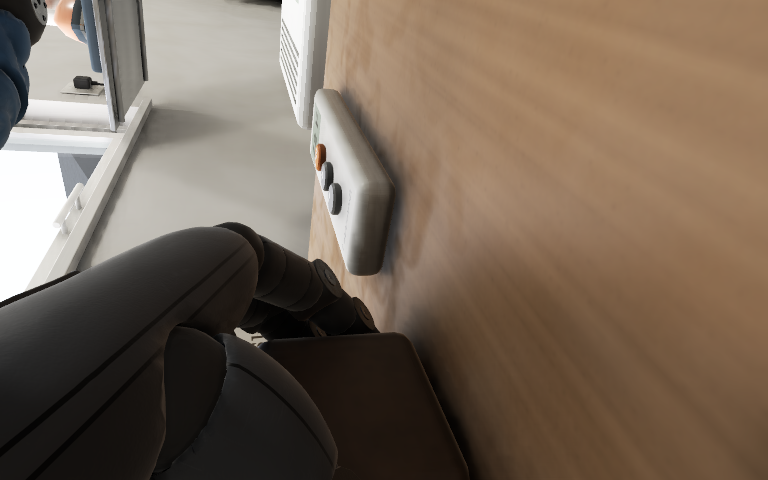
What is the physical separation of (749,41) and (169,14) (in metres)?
2.648

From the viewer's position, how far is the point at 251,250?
126 millimetres

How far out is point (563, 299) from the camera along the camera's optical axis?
3.97 inches

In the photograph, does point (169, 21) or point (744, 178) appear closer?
point (744, 178)

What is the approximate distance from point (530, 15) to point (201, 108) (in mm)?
1253

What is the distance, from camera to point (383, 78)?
0.226m

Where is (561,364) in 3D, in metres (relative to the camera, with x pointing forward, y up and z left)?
(0.102, -0.027, -0.038)

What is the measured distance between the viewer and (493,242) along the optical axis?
129 millimetres

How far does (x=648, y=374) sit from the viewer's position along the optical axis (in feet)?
0.262

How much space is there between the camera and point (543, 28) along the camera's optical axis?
4.23 inches

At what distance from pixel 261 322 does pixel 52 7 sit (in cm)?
111.4

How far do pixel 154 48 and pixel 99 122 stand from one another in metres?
0.648

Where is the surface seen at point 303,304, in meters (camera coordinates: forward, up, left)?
(0.163, -0.022, 0.028)

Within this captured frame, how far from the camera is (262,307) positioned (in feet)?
0.573

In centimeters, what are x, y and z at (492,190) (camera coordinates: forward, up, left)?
(12.9, 1.3, -3.0)

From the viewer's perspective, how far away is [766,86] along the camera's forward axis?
0.204 ft

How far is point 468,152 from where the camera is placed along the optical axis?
0.468 feet

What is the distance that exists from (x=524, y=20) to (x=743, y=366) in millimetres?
87

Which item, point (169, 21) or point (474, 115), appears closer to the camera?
point (474, 115)

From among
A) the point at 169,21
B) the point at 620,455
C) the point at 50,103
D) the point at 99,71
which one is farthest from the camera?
the point at 169,21

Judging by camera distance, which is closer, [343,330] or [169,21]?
[343,330]

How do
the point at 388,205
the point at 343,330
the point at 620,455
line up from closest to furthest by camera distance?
the point at 620,455 < the point at 343,330 < the point at 388,205

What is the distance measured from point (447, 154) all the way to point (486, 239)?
1.50 inches
